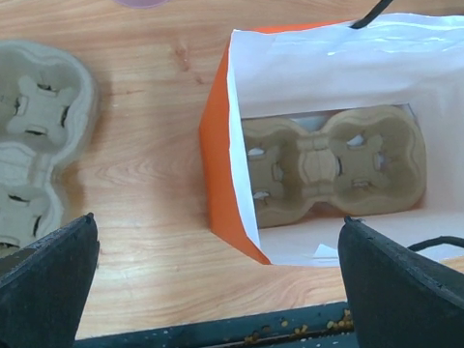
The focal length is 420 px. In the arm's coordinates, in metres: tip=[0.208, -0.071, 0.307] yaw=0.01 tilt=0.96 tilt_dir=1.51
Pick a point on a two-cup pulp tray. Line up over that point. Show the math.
Two-cup pulp tray: pixel (332, 161)
Where the gripper would land: (189, 209)
Error right in the picture ≈ 0.139 m
Error up in the picture ≈ 0.050 m
Picture right, in the arm's axes = (cos(yaw), sin(yaw)) = (cos(0.01), sin(0.01)) = (1.000, 0.010)
Picture up, in the arm's axes = (-sin(yaw), cos(yaw)) = (-0.010, 1.000)
Move = error right × picture right + error up × picture up = 0.139 × (1.000, 0.010) + 0.050 × (-0.010, 1.000) = (0.139, 0.051) m
Target = tip + move = (0.208, -0.071) + (0.139, 0.051) = (0.347, -0.020) m
Distance to move = √(0.139² + 0.051²) = 0.148 m
Lined up before moving (within 0.02 m)? 0.148 ≥ 0.02, so no
